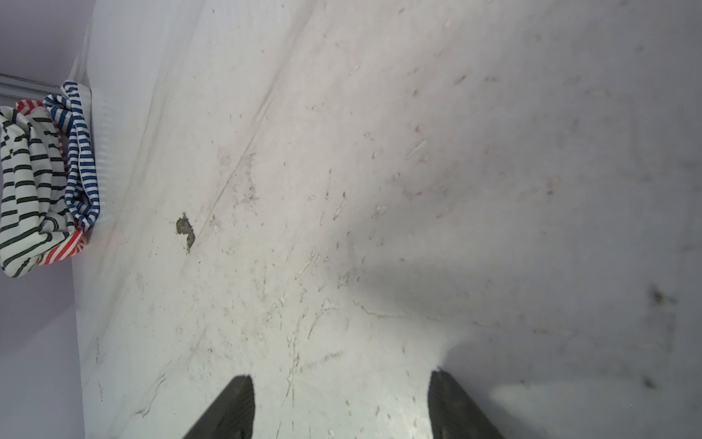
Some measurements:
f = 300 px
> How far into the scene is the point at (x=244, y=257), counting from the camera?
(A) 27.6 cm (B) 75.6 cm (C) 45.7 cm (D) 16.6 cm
D
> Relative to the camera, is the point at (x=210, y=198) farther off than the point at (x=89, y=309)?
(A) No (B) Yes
A
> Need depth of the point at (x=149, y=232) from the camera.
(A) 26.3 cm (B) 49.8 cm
A
